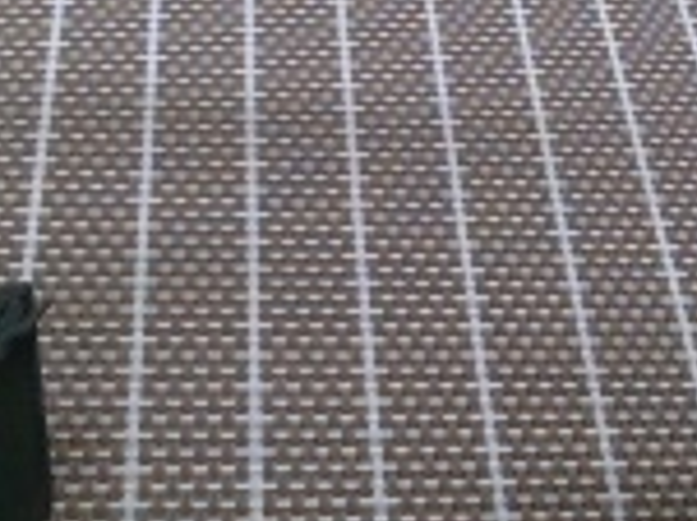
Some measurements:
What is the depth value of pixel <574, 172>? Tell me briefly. Approximately 12.9 cm.
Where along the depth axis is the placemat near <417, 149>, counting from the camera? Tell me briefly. About 12.9 cm.
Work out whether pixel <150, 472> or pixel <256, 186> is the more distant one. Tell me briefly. Pixel <256, 186>, I'd say.
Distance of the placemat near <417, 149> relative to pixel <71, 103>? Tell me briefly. Estimated: 4.4 cm.
